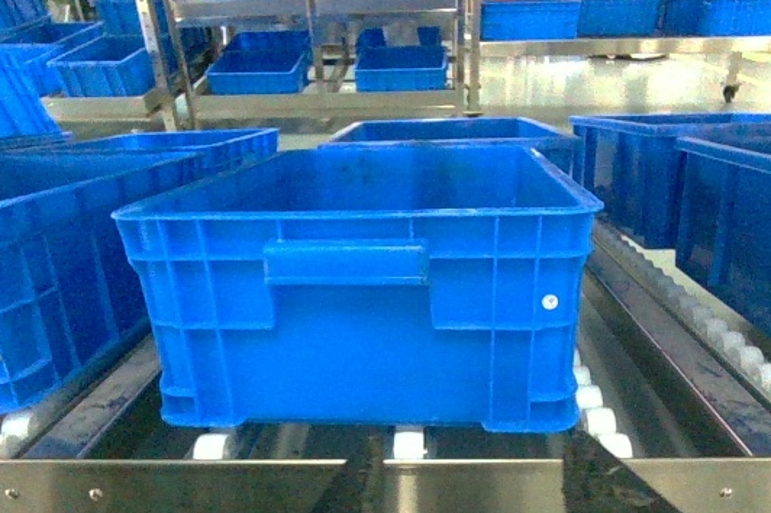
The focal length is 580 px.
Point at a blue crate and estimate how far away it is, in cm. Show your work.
Location: (334, 284)
Opposite edges: (143, 282), (579, 289)
Size in the image = √((579 - 143)² + (289 - 282)²) = 436 px
Real size ≈ 29.0 cm
Depth = focal length × real size / size in the image = 580 × 29.0 / 436 = 38.6 cm
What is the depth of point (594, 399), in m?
0.47
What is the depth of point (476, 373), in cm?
39.8
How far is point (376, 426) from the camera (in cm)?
44.6
